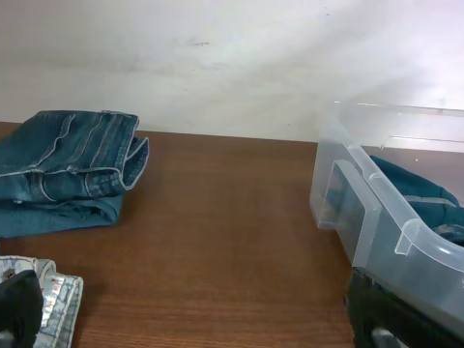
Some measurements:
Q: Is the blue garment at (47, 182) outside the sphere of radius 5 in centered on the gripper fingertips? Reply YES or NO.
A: YES
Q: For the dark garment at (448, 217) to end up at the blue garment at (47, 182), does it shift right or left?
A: left
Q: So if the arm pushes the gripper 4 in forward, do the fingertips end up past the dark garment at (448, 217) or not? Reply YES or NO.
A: NO
